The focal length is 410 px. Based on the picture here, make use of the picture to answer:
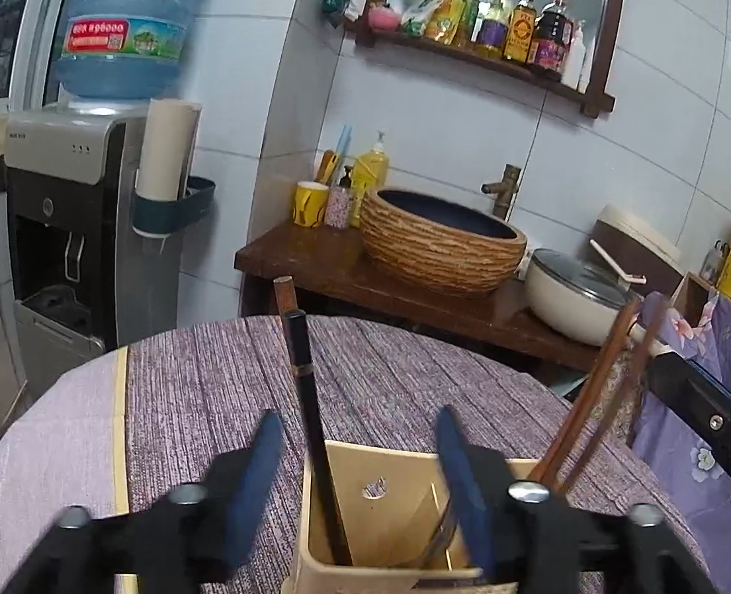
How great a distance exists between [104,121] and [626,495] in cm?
91.4

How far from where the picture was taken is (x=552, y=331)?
80.3cm

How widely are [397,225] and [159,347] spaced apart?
0.495m

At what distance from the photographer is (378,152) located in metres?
1.060

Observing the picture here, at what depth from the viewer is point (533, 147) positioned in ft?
3.384

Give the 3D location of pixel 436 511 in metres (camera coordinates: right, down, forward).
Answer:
(0.039, 0.116, 0.196)

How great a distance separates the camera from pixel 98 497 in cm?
24.7

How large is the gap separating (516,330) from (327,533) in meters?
0.674

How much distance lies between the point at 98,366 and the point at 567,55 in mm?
1184

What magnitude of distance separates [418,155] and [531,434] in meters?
0.851

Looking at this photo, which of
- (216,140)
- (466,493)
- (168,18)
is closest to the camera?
(466,493)

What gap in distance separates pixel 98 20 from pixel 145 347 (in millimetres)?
565

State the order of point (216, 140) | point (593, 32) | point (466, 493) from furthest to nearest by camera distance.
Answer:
point (593, 32) > point (216, 140) > point (466, 493)

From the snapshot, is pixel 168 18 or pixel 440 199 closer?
pixel 168 18

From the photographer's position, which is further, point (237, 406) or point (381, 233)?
point (381, 233)

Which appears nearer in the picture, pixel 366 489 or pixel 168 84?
pixel 366 489

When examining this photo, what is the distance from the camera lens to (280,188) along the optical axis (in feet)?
3.060

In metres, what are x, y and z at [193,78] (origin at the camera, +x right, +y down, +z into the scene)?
(-0.359, -0.465, 0.713)

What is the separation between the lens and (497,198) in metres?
1.029

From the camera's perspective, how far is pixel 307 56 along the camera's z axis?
80.1cm

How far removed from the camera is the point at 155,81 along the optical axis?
2.011 ft

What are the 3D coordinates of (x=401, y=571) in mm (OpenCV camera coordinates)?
(15, 106, 131)

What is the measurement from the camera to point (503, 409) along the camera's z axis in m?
0.513
